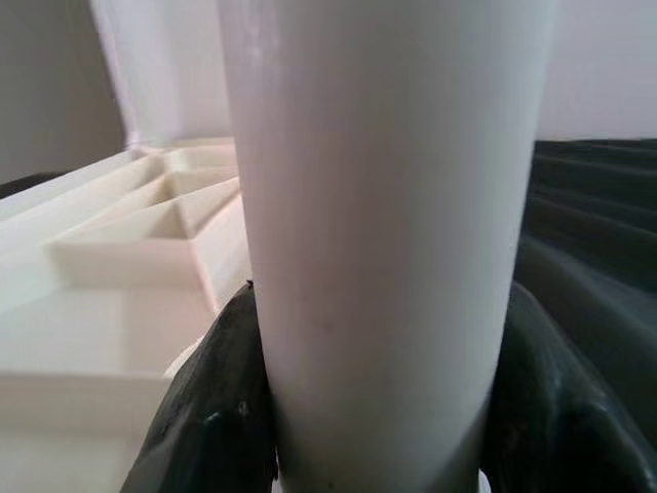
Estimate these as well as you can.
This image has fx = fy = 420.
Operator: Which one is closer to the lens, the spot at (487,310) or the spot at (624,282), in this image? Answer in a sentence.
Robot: Of the spot at (487,310) and the spot at (624,282), the shallower in depth is the spot at (487,310).
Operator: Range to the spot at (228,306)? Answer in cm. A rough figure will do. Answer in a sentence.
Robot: In this image, the depth of the spot at (228,306) is roughly 7 cm.
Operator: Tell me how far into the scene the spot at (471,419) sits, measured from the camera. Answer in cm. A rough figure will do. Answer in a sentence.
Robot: By my estimate, the spot at (471,419) is 6 cm from the camera.
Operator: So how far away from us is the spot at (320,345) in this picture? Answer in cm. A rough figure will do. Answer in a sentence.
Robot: From the lens, the spot at (320,345) is about 5 cm away.
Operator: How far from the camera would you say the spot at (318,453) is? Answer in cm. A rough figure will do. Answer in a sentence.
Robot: From where the picture was taken, the spot at (318,453) is about 6 cm away.
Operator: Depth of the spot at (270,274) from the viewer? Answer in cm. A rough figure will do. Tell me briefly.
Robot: The depth of the spot at (270,274) is 6 cm.
